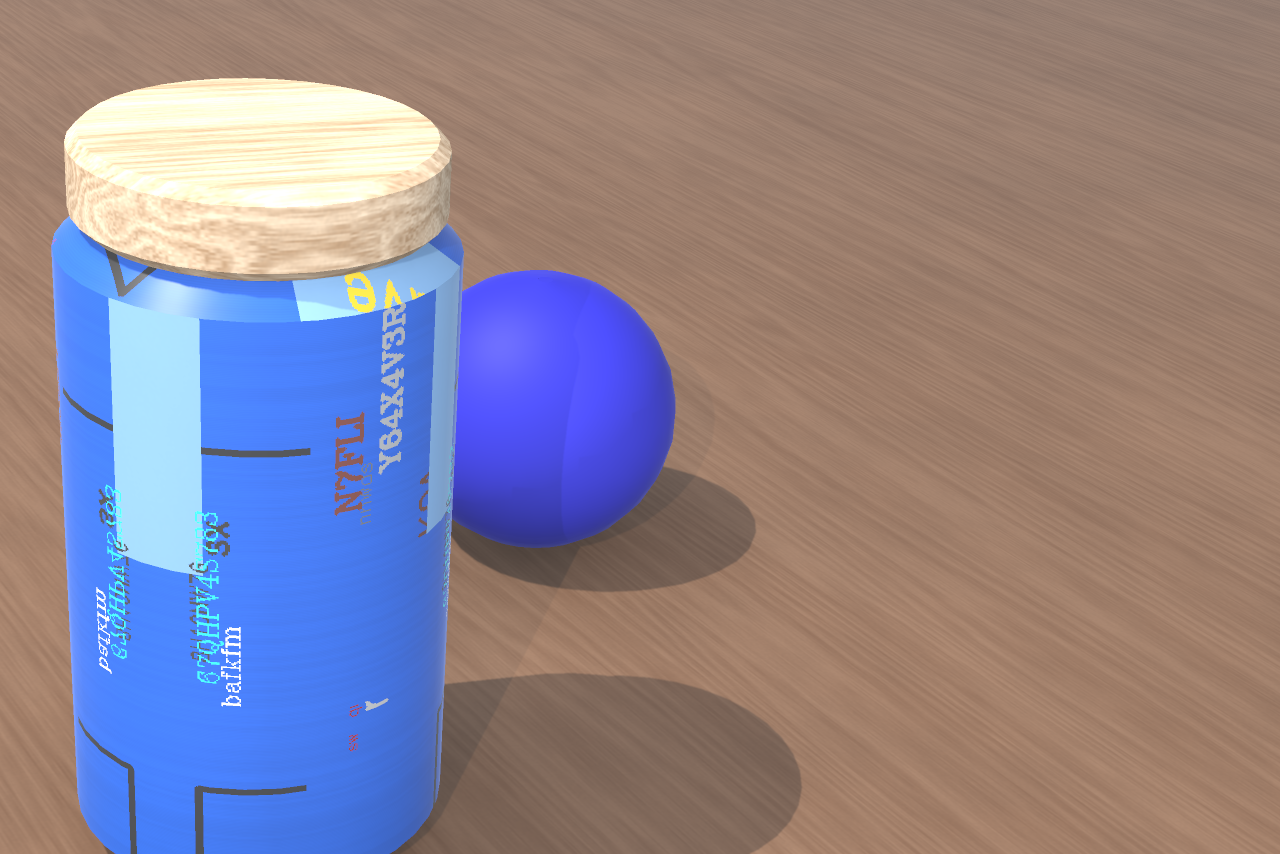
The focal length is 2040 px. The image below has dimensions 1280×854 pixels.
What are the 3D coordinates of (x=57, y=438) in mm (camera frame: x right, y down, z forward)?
(-151, 3, 531)

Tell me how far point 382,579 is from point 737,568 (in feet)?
0.535

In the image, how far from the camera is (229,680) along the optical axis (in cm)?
34.7

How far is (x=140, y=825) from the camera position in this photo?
36.5cm

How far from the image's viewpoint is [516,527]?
47.4 cm

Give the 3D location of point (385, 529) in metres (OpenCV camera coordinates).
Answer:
(-0.043, 0.017, 0.346)

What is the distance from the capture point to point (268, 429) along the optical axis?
32.7cm

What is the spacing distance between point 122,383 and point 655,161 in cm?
46.5

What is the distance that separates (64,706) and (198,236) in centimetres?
14.8

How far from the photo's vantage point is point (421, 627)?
364 millimetres

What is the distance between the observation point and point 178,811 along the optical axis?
0.360 metres

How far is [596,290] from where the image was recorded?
48.1 centimetres

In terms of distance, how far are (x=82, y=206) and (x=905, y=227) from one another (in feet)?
1.462

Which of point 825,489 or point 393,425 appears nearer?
point 393,425

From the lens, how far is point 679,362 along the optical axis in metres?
0.607

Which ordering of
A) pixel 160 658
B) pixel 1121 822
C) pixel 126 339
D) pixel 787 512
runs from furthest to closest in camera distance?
pixel 787 512 → pixel 1121 822 → pixel 160 658 → pixel 126 339

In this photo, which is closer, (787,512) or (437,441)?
(437,441)
